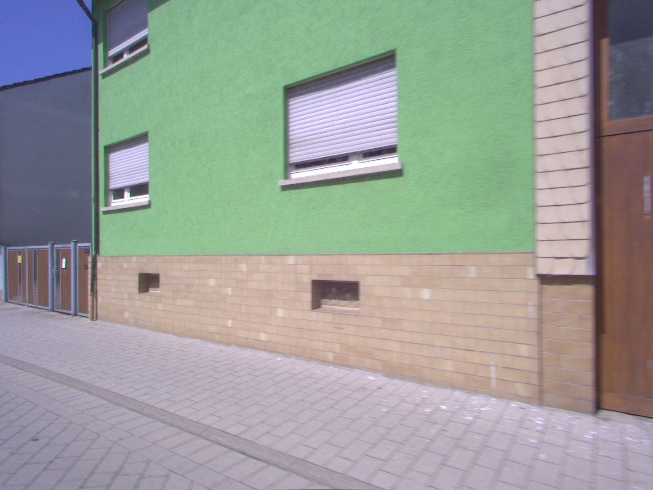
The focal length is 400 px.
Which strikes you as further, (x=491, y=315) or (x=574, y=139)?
(x=491, y=315)

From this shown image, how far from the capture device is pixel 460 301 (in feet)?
14.0

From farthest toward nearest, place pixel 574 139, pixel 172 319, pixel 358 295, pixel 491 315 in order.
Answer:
pixel 172 319, pixel 358 295, pixel 491 315, pixel 574 139

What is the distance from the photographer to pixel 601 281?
384cm

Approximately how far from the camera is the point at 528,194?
397 centimetres

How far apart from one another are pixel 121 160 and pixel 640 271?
903 cm

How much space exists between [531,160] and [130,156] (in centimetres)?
762

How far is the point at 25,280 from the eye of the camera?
11672 millimetres

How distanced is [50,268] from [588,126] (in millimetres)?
11749

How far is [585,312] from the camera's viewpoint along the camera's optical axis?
3648 millimetres

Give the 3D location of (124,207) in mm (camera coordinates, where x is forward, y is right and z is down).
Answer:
(8206, -4165, -746)

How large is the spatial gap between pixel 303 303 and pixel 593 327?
3267 millimetres

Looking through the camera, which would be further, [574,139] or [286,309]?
[286,309]

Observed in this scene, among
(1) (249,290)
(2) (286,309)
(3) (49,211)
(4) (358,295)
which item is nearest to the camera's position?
(4) (358,295)

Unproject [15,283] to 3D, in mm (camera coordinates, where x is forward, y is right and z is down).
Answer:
(12264, -9660, 1135)

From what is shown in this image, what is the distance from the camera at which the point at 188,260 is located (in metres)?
6.95

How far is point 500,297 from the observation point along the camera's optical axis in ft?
13.2

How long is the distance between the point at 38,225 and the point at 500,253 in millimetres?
15304

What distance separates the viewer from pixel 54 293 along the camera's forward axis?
34.0ft

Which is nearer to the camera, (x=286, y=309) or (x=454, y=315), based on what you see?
(x=454, y=315)

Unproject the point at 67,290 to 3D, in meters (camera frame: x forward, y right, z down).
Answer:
(9.91, -6.47, 1.10)

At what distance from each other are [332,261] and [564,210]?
2.62 meters

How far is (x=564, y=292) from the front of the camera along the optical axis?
375 centimetres
